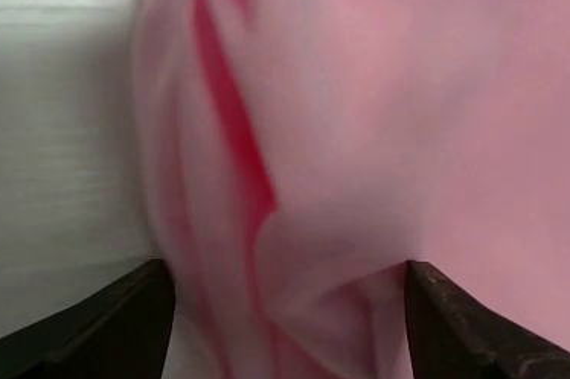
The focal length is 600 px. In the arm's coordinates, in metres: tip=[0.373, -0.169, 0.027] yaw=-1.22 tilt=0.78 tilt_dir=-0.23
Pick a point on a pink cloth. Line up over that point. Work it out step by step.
Pink cloth: at (506, 63)
Where the gripper would land: (285, 273)
Error right in the picture: about 0.061 m
Error up in the picture: about 0.051 m
Picture right, in the arm's axes = (cos(yaw), sin(yaw)) = (cos(-1.22), sin(-1.22)) = (0.344, -0.939)
Picture up, in the arm's axes = (-sin(yaw), cos(yaw)) = (0.939, 0.344)
Move = error right * picture right + error up * picture up = 0.061 * (0.344, -0.939) + 0.051 * (0.939, 0.344) = (0.069, -0.040) m
New position = tip + move = (0.373, -0.169) + (0.069, -0.040) = (0.442, -0.209) m
Distance to move = sqrt(0.069^2 + (-0.040)^2) = 0.080 m
Lined up before the move (within 0.02 m)? 0.080 >= 0.02, so no
